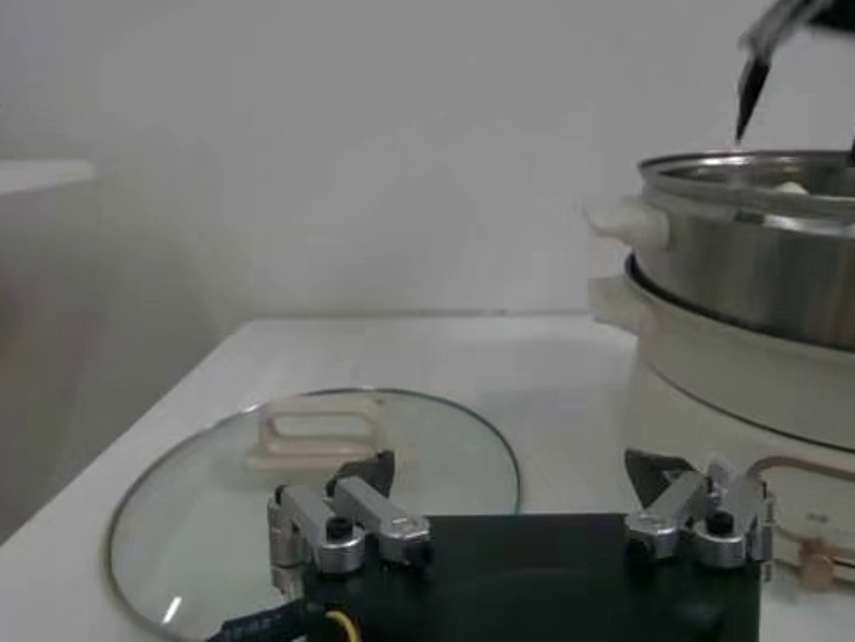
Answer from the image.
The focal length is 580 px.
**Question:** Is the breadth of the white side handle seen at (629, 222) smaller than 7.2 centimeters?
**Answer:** yes

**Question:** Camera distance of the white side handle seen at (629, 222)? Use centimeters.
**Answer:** 35.2 centimeters

